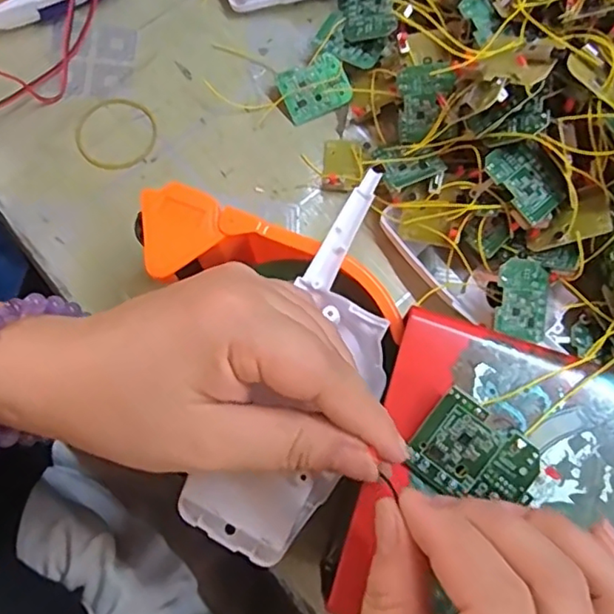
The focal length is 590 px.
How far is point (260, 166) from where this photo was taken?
13.97 inches

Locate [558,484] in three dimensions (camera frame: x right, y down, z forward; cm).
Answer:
(9.5, 6.6, 22.4)

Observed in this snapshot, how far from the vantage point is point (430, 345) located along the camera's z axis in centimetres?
23.8

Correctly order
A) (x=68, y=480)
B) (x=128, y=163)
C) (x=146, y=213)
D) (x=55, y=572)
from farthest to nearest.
(x=68, y=480), (x=128, y=163), (x=55, y=572), (x=146, y=213)

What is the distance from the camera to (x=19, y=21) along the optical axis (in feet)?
1.199

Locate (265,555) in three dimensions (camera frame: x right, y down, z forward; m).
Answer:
(-0.017, 0.100, 0.247)

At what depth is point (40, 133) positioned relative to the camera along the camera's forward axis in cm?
35.9

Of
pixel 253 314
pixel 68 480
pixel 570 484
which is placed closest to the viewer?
pixel 253 314

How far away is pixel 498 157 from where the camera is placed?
296 mm

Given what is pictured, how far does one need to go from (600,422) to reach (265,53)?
0.292m

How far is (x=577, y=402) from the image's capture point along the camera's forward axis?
9.11 inches

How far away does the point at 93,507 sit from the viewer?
369 mm

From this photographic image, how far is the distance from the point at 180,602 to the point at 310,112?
11.53 inches

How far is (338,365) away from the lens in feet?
0.612

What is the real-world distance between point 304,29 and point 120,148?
145 millimetres

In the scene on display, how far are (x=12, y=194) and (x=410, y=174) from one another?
0.774ft

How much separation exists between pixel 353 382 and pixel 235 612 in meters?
0.237

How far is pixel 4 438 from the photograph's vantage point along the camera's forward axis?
22.6cm

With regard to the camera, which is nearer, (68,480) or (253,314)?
(253,314)

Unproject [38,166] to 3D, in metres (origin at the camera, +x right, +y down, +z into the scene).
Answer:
(-0.164, -0.086, 0.354)

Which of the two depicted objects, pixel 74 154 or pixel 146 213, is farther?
pixel 74 154

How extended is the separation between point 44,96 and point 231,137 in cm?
12.2

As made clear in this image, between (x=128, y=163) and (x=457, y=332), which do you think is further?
(x=128, y=163)
